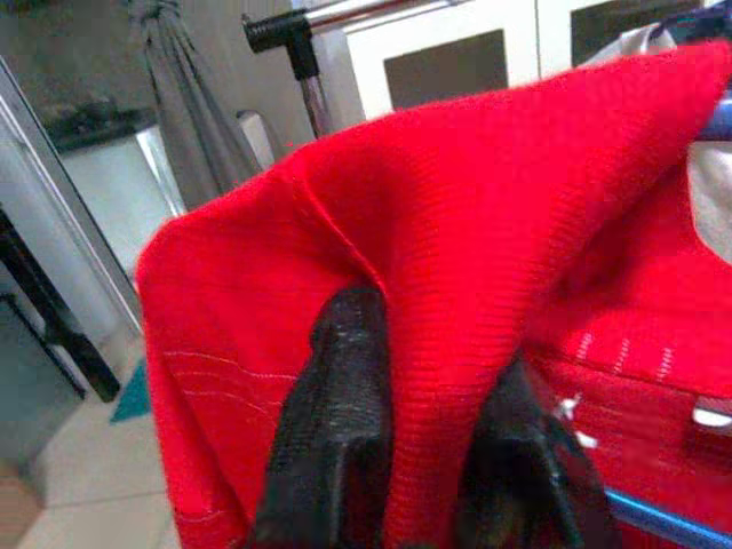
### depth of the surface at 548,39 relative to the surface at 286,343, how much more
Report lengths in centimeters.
Roughly 75.8 cm

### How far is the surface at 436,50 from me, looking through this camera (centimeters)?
Roughly 87.1 cm

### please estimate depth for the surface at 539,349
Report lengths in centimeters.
Roughly 9.3 cm

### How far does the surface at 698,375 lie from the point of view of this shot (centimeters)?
Roughly 8.3 cm

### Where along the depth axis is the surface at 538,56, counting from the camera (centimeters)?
Roughly 88.1 cm

